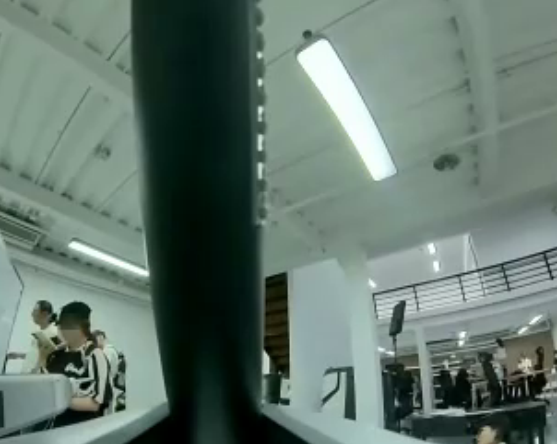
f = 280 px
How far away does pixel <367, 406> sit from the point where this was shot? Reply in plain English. Pixel <367, 406> is at a depth of 219 cm.
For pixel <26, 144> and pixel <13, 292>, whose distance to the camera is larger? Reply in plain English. Of pixel <26, 144> and pixel <13, 292>, the one sitting further away is pixel <26, 144>.
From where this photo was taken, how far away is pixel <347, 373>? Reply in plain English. Pixel <347, 373> appears at a camera distance of 282 cm.
